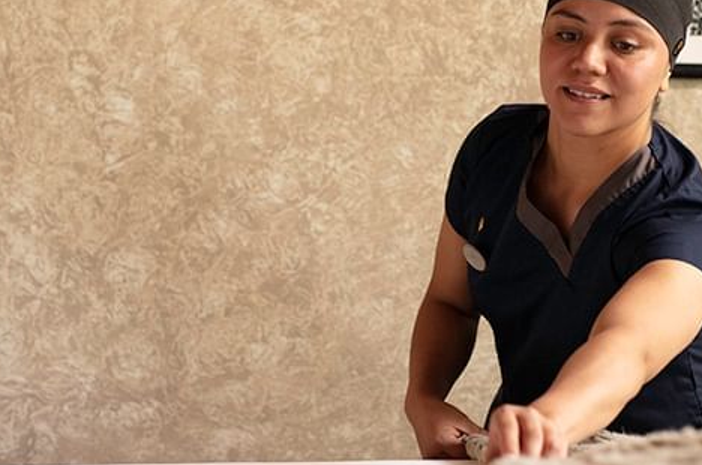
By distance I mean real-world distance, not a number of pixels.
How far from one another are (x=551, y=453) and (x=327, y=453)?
1.22 m

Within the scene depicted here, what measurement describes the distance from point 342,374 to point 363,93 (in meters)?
0.52

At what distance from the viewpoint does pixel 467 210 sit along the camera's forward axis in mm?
1906

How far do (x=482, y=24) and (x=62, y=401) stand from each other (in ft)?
3.43

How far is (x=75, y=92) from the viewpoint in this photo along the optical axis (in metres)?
2.46

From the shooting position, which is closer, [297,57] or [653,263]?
[653,263]

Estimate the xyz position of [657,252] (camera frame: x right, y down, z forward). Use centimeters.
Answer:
(38, 2, 163)

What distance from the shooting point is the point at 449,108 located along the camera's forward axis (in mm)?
2444

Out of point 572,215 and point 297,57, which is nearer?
point 572,215

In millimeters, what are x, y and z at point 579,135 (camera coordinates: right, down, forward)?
(304, -129, 1743)

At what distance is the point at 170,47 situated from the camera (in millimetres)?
2460

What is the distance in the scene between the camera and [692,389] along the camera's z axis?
176 cm

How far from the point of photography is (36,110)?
8.09 feet

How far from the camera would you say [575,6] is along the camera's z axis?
5.74ft

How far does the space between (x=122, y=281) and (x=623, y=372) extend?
124cm

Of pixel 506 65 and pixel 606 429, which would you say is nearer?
pixel 606 429

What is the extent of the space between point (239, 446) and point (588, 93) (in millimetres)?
1063

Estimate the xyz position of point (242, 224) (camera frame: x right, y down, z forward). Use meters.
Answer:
(-0.20, -0.02, 2.45)

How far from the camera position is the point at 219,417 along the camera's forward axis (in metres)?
2.45

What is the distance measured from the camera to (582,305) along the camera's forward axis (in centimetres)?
176

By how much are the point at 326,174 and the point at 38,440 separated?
723 millimetres
